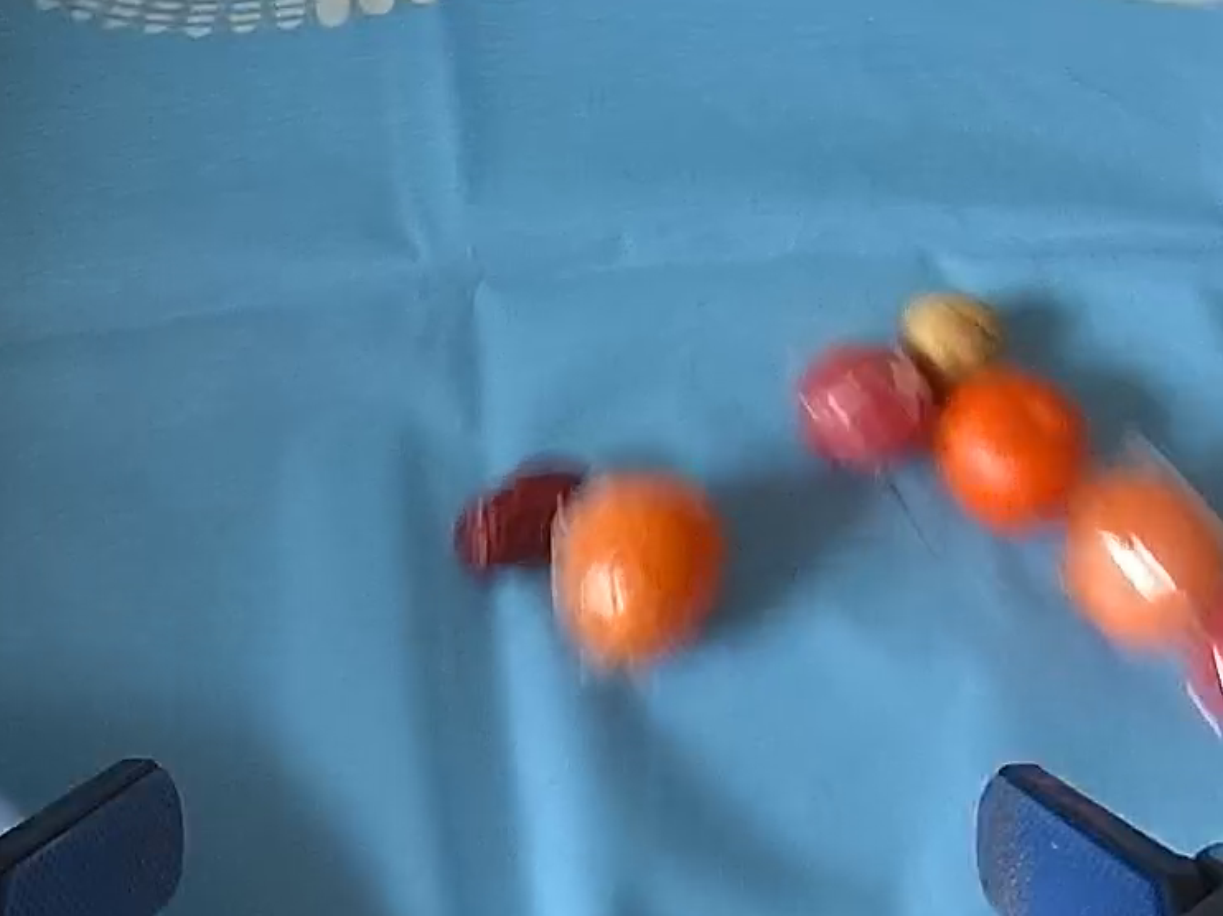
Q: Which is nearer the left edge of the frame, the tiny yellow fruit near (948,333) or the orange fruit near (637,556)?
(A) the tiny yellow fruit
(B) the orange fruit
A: (B)
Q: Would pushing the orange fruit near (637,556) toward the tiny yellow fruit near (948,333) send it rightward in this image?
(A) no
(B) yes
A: (B)
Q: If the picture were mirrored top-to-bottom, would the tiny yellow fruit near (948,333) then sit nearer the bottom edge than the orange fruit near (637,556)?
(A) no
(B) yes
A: (B)
